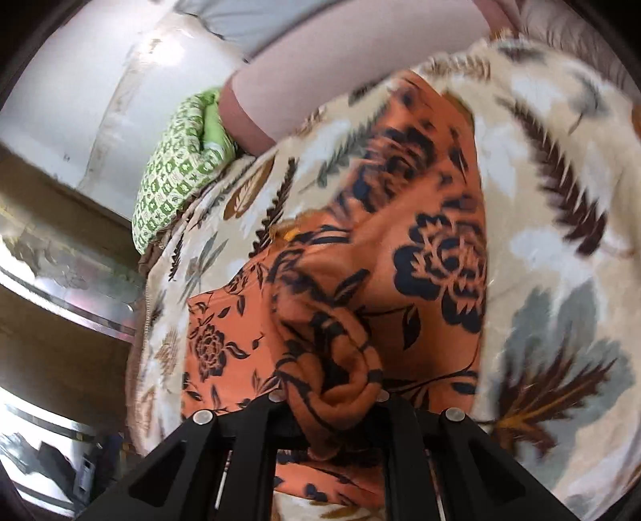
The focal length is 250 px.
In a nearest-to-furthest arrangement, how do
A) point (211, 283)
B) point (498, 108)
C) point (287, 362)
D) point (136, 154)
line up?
1. point (287, 362)
2. point (498, 108)
3. point (211, 283)
4. point (136, 154)

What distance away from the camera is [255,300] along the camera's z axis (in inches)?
10.75

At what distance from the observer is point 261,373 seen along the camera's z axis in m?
0.221

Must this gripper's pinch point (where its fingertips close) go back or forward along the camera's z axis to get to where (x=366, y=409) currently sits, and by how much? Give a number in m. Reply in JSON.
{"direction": "back", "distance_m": 0.060}

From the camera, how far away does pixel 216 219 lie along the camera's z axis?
19.58 inches

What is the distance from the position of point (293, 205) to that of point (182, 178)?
1.269 ft

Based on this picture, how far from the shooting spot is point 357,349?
3.01 inches

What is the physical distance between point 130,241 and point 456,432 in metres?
1.402

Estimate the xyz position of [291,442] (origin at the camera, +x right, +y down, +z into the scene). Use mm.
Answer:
(-11, 53, 68)

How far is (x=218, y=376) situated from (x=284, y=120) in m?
0.539

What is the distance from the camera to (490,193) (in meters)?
0.182

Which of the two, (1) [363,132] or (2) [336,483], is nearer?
(2) [336,483]

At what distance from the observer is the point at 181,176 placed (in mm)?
506

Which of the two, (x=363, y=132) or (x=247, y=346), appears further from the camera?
(x=363, y=132)

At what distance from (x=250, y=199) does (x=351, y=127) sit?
231 mm

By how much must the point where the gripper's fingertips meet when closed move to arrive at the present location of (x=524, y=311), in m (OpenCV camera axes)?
(0.142, -0.015, 0.004)

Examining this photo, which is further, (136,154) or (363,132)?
(136,154)

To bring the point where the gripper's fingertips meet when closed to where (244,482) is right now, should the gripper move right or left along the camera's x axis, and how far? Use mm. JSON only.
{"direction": "left", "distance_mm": 20}

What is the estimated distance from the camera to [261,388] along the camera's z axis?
0.693 feet

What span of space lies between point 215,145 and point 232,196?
163 mm

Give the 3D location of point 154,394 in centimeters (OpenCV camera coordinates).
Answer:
(-37.7, 24.9, 40.7)

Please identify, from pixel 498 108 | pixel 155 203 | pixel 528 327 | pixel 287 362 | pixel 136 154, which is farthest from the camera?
pixel 136 154

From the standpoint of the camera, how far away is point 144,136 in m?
0.681

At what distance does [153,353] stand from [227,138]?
0.581 m

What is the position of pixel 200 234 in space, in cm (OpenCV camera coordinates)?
(-29.9, -11.2, 53.0)

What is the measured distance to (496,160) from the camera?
185 millimetres

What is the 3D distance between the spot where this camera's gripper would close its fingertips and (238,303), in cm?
19.9
